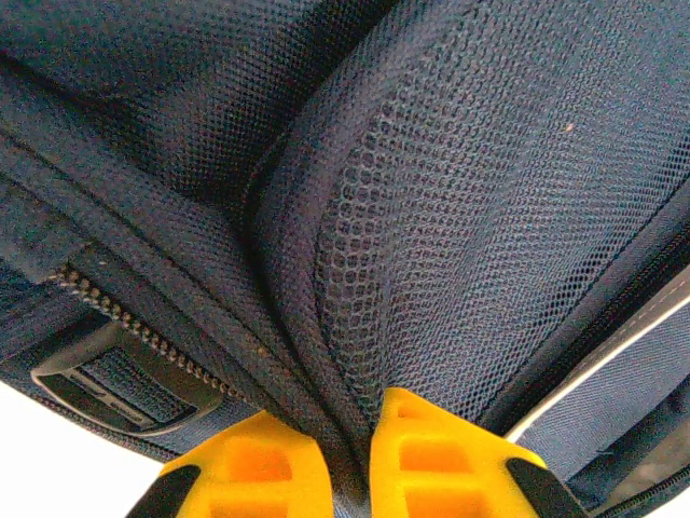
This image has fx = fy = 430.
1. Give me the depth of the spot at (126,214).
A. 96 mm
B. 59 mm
B
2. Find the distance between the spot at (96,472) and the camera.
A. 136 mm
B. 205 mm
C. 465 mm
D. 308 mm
A
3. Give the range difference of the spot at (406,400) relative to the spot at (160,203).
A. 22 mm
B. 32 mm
A
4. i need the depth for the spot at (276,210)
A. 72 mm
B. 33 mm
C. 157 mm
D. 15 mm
A
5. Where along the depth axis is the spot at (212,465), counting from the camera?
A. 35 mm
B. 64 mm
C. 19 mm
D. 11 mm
B
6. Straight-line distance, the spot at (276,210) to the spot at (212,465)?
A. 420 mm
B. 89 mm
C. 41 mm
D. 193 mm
C
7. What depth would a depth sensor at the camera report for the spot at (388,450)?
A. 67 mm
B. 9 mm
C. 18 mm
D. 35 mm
A
